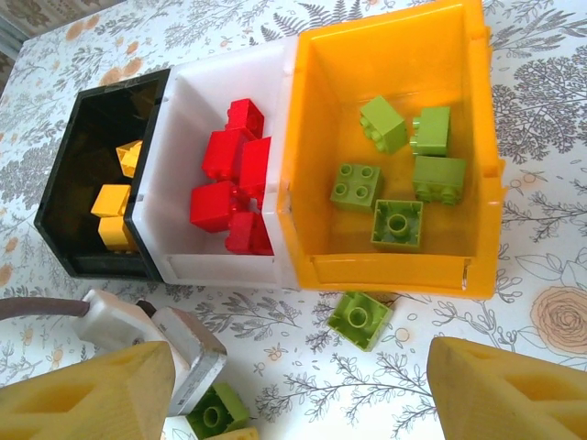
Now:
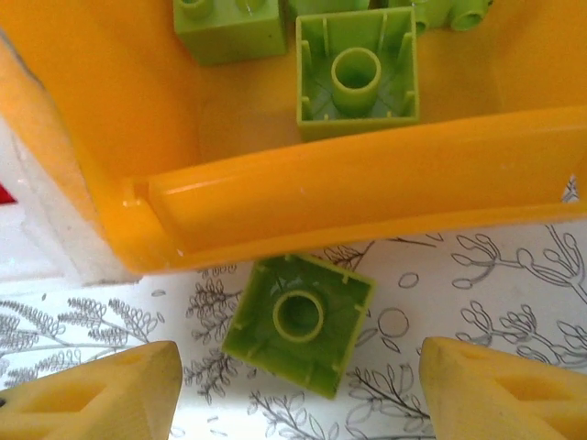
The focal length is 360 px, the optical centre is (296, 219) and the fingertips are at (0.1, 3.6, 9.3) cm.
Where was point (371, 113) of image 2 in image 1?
[400, 240]
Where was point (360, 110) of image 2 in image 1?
[396, 238]
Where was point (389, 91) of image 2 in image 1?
[409, 231]
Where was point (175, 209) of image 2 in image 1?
[321, 267]
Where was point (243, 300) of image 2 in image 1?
[338, 307]
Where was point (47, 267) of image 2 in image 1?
[271, 279]
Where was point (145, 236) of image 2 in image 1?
[308, 274]
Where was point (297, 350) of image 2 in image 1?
[355, 331]
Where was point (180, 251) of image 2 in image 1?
[318, 282]
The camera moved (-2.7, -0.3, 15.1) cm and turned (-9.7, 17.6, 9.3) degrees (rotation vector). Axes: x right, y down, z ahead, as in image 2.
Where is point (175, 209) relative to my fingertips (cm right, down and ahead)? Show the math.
In image 1: (321, 267)
Lens distortion: small, but the parallax is too slight for a reliable depth
Estimated depth ≈ 7.4 cm
Right of the camera = (x - centre x) × depth / focal length = (175 - 296) × 7.4 / 360 = -2.5 cm
Down from the camera = (y - centre y) × depth / focal length = (209 - 219) × 7.4 / 360 = -0.2 cm
Offset = (right, down, depth) - fingertips = (-2.5, -0.2, 7.4) - (0.1, 3.6, 9.3) = (-2.6, -3.8, -1.9) cm
Between the fingers? no
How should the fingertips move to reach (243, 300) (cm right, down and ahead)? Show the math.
In image 1: (338, 307)
Lens distortion: small
With the camera's turn undone = (338, 307) rotated by (9.7, -17.6, -9.3) degrees = (236, 246)
Parallax in y = 246 - 300 = -54 px
Pixels from centre = 246 - 219 = 27 px
Depth = (focal length × move down - pixels from centre × move ahead) / parallax = (360 × (-0.3) - 27 × 15.1) / (-54) = (-108 - 407.7) / (-54) = -515.7 / (-54) = 9.6 cm
Right of the camera = (x - centre x) × depth / focal length = (243 - 296) × 9.6 / 360 = -1.4 cm
Down from the camera = (y - centre y) × depth / focal length = (300 - 219) × 9.6 / 360 = 2.2 cm
Offset = (right, down, depth) - fingertips = (-1.4, 2.2, 9.6) - (0.1, 3.6, 9.3) = (-1.5, -1.4, 0.3) cm
Between the fingers? maybe
